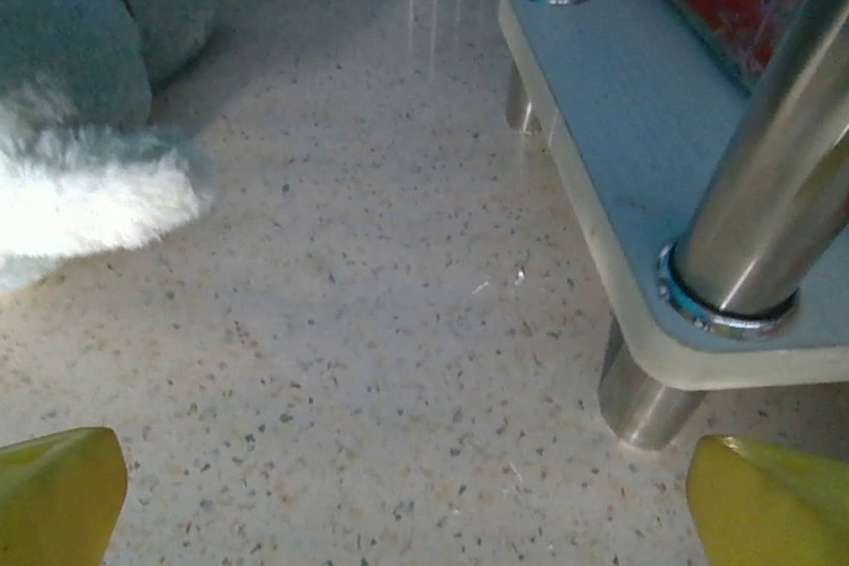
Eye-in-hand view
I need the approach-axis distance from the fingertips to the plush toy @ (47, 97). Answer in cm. Something like 10.6 centimeters.
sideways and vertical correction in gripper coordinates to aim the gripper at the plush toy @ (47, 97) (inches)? Move the gripper 4.3 inches to the left and 1.5 inches up.
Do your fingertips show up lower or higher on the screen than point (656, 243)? The fingertips are lower in the image.
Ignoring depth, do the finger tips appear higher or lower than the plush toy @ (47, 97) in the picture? In the picture, the finger tips appear lower than the plush toy @ (47, 97).
